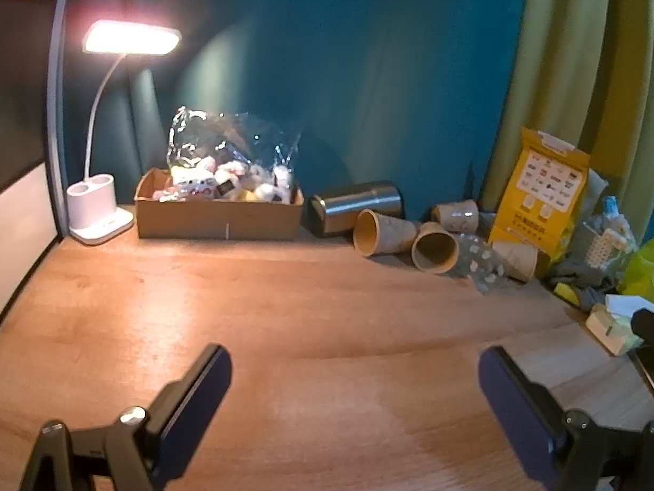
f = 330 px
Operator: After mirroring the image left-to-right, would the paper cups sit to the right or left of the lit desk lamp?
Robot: left
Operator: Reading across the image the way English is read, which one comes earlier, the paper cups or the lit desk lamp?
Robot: the lit desk lamp
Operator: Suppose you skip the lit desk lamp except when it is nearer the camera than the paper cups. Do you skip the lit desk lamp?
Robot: no
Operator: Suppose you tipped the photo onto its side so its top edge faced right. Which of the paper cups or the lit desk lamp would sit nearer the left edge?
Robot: the paper cups
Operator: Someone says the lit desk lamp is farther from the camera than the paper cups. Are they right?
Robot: no
